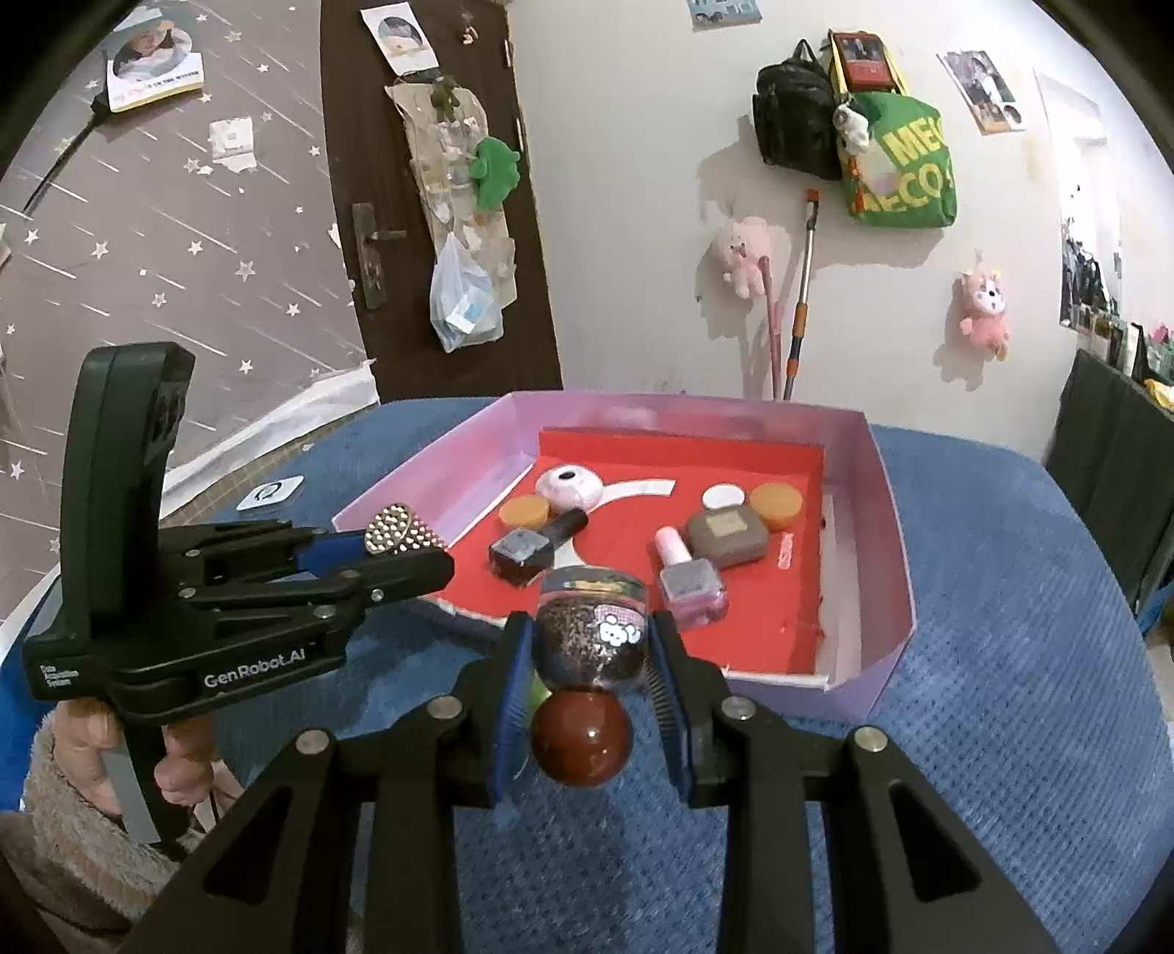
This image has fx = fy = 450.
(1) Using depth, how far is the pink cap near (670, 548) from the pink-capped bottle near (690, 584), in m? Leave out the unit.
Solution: 0.042
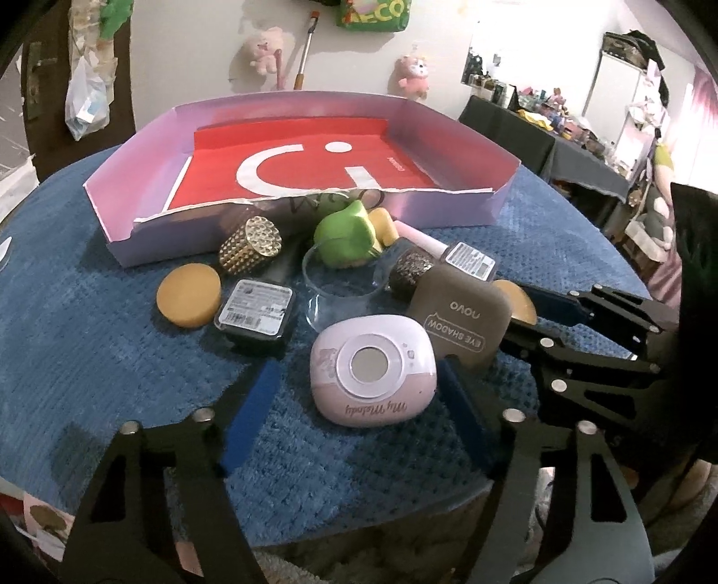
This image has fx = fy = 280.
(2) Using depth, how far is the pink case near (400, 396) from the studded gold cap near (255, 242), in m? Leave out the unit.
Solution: 0.102
